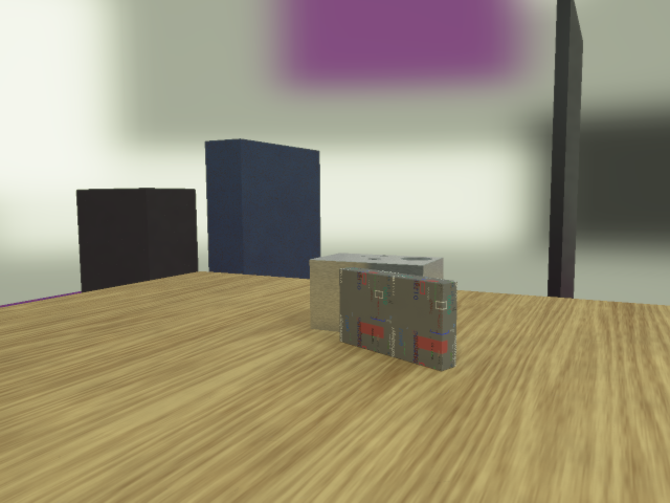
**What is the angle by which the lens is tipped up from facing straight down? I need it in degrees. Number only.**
84

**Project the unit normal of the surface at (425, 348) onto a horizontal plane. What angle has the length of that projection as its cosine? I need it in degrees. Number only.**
0

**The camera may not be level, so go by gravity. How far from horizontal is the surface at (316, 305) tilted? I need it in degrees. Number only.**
90

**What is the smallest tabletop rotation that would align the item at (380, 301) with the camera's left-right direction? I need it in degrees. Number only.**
49

